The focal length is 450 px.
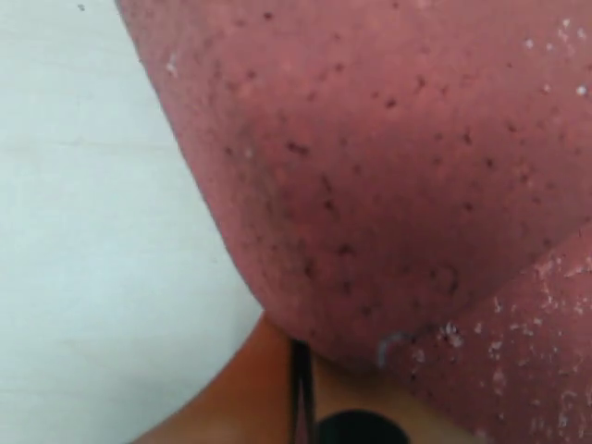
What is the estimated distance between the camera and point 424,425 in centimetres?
6.1

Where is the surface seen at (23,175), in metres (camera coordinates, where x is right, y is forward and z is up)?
(-0.078, 0.132, 0.007)

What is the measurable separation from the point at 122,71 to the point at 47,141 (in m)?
0.032

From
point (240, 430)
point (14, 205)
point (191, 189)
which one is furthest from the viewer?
point (191, 189)

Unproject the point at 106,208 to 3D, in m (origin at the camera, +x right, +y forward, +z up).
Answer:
(-0.058, 0.140, -0.002)

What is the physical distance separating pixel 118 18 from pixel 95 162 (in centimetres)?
4.7

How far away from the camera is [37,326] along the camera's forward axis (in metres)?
0.130

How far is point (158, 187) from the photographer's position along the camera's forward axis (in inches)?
5.81

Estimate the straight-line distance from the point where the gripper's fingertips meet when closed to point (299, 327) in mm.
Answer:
32

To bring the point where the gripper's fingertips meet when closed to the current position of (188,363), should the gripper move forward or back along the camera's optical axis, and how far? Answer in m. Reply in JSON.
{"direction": "forward", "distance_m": 0.027}

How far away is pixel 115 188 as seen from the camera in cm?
14.2

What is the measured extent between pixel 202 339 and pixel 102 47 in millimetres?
98

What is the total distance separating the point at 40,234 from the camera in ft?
0.434

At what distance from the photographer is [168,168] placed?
14.9 cm

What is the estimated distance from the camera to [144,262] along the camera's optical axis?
144 mm

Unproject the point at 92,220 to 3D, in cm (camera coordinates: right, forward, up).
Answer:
(-6.1, 13.8, -0.6)

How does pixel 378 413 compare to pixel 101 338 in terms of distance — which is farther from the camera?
pixel 101 338

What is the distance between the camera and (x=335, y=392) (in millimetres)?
70

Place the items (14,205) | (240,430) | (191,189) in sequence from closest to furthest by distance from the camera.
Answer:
(240,430), (14,205), (191,189)

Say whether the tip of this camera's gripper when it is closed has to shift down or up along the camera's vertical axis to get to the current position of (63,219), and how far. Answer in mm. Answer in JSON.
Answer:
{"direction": "up", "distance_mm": 26}

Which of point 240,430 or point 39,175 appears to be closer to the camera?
point 240,430

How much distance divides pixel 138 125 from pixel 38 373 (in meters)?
0.078

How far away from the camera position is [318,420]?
0.062m

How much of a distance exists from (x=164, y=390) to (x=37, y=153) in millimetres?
81

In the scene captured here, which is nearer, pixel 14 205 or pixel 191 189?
pixel 14 205

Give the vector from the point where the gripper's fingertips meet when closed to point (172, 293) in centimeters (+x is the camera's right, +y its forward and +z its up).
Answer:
(-4.1, 2.7, 0.2)

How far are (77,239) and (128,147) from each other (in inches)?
1.25
